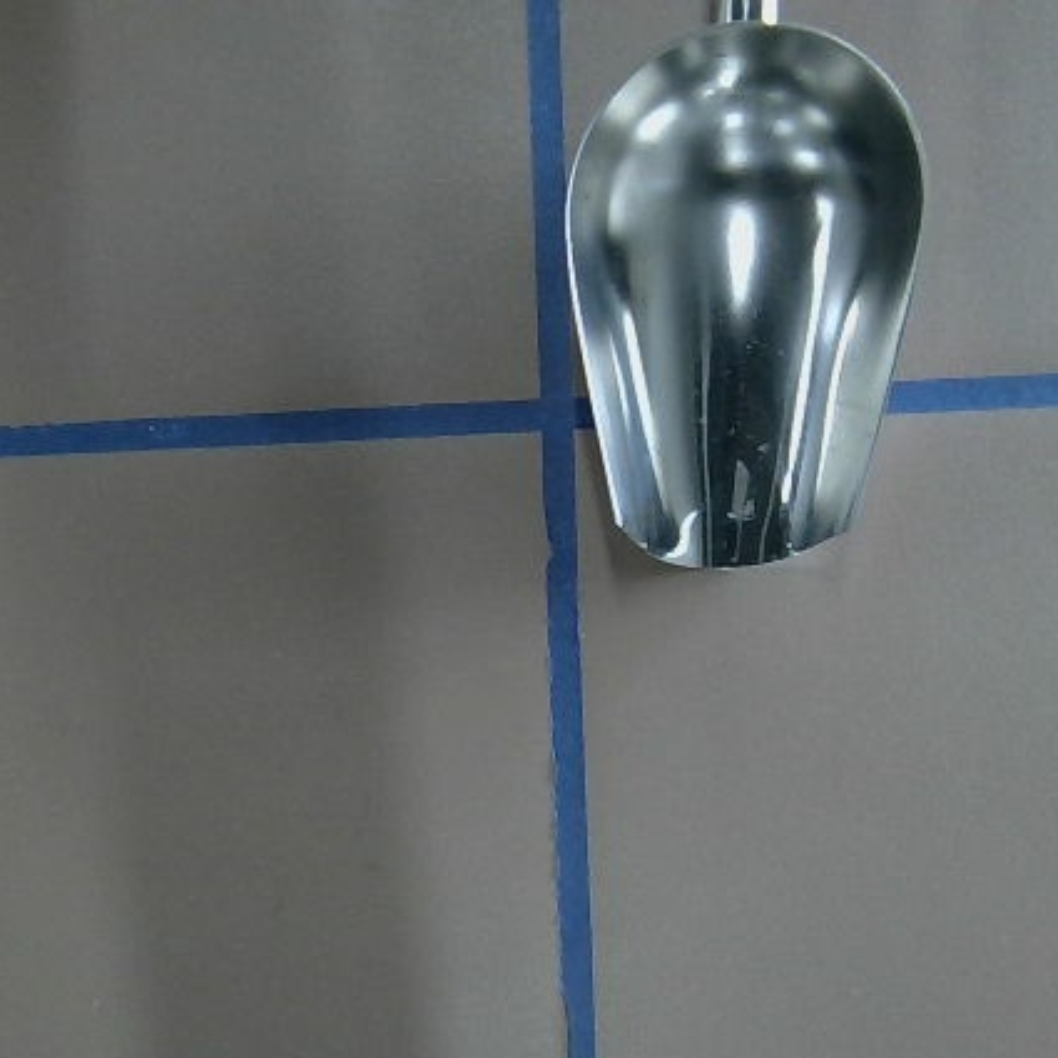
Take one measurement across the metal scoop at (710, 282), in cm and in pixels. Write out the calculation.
Real size ≈ 9.5 cm
Edge pixels: (568, 270), (910, 301)
Size in pixels = √((910 - 568)² + (301 - 270)²) = 343 px
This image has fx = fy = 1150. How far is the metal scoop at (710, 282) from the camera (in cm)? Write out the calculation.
Distance = focal length × real size / size in pixels = 1150 × 9.5 / 343 = 31.9 cm
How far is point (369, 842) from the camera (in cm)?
36.1
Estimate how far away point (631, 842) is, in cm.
35.6
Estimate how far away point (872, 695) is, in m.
0.352
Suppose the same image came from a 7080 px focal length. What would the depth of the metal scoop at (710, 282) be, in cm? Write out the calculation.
Distance = focal length × real size / size in pixels = 7080 × 9.5 / 343 = 196.1 cm
